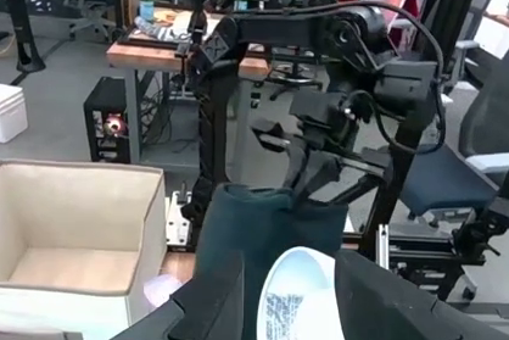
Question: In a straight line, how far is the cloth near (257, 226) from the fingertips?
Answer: Roughly 364mm.

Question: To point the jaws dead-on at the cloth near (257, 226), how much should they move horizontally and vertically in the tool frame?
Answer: Left by 8mm / down by 135mm.

